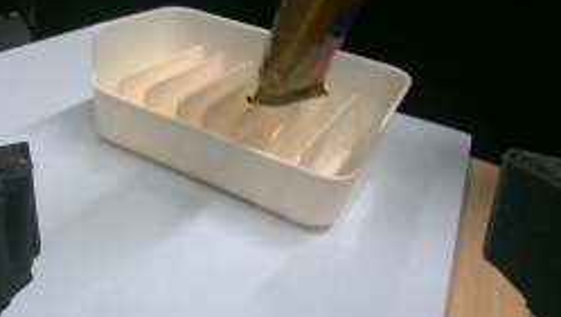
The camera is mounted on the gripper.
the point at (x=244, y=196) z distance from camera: 0.36 metres
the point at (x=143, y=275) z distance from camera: 0.28 metres
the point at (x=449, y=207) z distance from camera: 0.42 metres
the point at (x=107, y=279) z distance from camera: 0.27 metres
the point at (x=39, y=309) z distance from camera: 0.24 metres
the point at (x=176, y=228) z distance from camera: 0.32 metres
